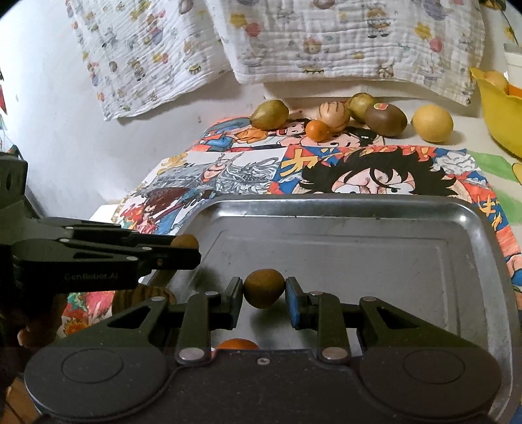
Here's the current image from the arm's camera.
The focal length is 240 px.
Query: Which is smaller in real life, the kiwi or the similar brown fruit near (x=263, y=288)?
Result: The similar brown fruit
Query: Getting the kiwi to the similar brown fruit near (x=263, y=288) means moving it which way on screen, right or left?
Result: Left
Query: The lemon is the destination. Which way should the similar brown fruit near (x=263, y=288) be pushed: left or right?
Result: Right
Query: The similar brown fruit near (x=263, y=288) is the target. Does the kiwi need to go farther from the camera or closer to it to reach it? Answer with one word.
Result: Closer
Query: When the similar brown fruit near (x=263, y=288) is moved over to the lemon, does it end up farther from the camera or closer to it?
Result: Farther
